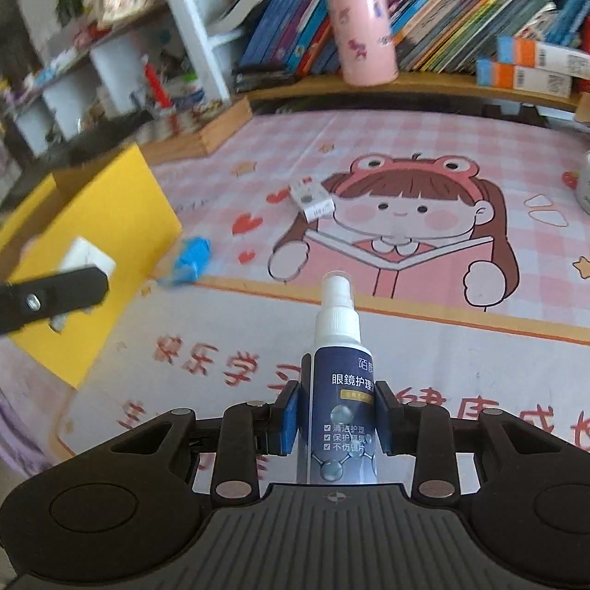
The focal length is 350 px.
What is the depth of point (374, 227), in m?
0.296
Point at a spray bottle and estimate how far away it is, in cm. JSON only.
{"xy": [338, 416], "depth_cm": 11.2}
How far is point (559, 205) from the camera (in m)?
0.273
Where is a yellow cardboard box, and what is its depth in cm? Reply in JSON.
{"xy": [112, 203], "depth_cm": 26.1}
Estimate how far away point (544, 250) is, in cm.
24.5
